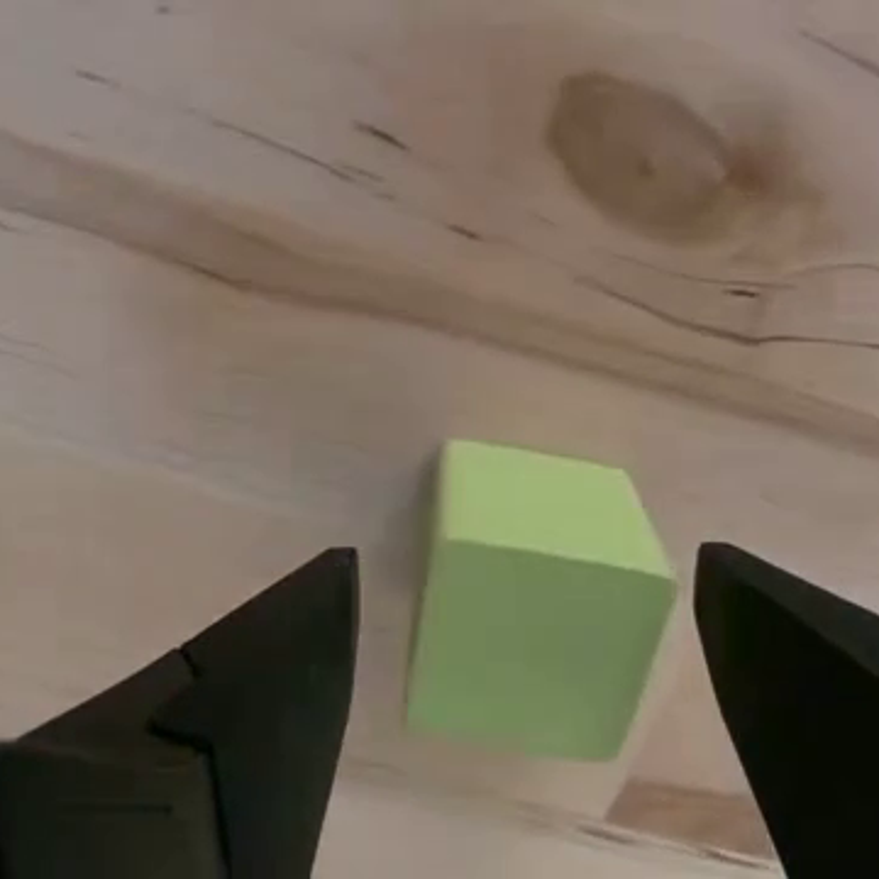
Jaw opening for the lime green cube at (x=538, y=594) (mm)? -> Around 29 mm.
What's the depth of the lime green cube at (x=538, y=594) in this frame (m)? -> Around 0.093 m.
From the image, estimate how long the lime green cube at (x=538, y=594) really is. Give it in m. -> Around 0.042 m.
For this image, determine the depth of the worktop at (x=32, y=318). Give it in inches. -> Around 4.5 in.
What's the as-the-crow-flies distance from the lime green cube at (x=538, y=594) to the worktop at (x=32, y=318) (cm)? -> Around 8.4 cm.
